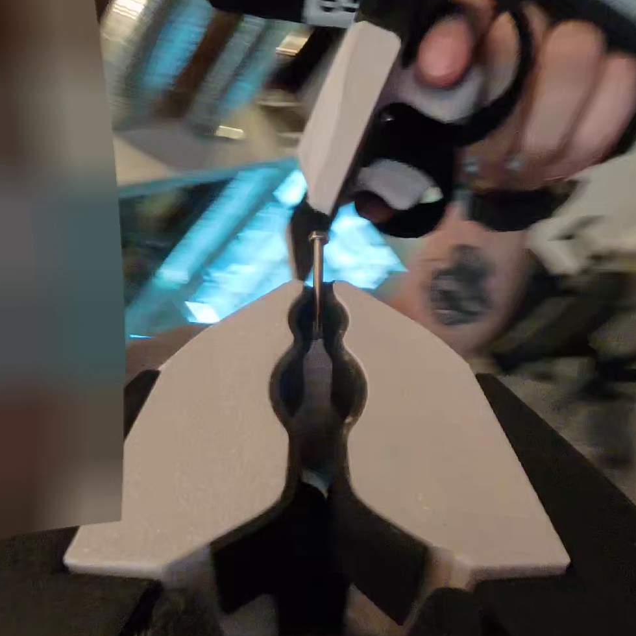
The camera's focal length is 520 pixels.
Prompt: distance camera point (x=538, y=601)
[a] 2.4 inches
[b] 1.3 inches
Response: a

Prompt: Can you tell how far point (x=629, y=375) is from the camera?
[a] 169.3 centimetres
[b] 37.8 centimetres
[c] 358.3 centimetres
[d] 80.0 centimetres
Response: a

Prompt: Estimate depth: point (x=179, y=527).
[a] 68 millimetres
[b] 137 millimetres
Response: a

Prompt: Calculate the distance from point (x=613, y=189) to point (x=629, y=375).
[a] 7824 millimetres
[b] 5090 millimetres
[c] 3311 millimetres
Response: c

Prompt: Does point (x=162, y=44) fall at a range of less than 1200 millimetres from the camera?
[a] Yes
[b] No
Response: b

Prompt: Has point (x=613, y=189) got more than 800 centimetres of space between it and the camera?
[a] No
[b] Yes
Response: a

